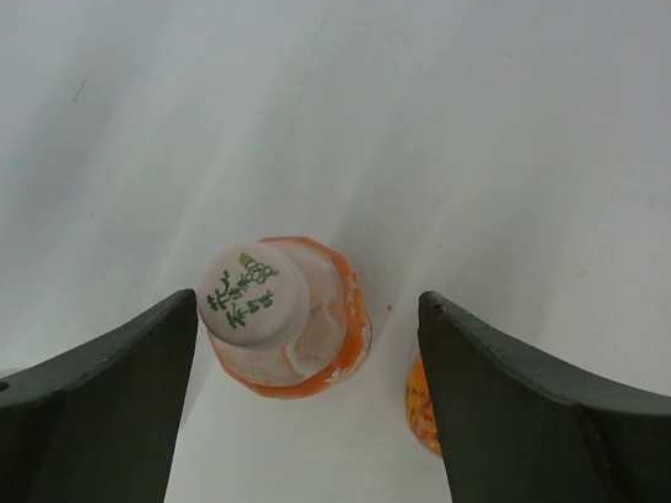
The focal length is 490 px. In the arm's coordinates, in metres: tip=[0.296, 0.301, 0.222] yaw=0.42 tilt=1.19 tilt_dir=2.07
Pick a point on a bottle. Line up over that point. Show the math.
Bottle: at (281, 304)
Going straight down, the gripper lands at: (305, 301)
Gap right in the picture ≈ -0.004 m
Gap up in the picture ≈ -0.004 m
Picture right, in the arm's axes = (cos(yaw), sin(yaw)) = (cos(0.42), sin(0.42)) = (0.913, 0.408)
Picture up, in the arm's axes = (-sin(yaw), cos(yaw)) = (-0.408, 0.913)
Move = gap right · picture right + gap up · picture up = -0.004 · (0.913, 0.408) + (-0.004) · (-0.408, 0.913) = (-0.002, -0.005) m
Goal = tip + move = (0.296, 0.301) + (-0.002, -0.005) = (0.294, 0.296) m
Distance to move = √((-0.002)² + (-0.005)²) = 0.005 m
Lined up before moving (within 0.02 m)? 0.005 < 0.02, so yes
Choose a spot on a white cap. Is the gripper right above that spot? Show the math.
White cap: at (252, 293)
Going straight down, the gripper lands at: (305, 301)
Gap right in the picture ≈ -0.012 m
Gap up in the picture ≈ -0.001 m
Picture right, in the arm's axes = (cos(yaw), sin(yaw)) = (cos(0.42), sin(0.42)) = (0.913, 0.408)
Picture up, in the arm's axes = (-sin(yaw), cos(yaw)) = (-0.408, 0.913)
Move = gap right · picture right + gap up · picture up = -0.012 · (0.913, 0.408) + (-0.001) · (-0.408, 0.913) = (-0.011, -0.006) m
Goal = tip + move = (0.296, 0.301) + (-0.011, -0.006) = (0.285, 0.295) m
Distance to move = √((-0.011)² + (-0.006)²) = 0.013 m
Lined up (within 0.02 m)? 0.013 < 0.02, so yes
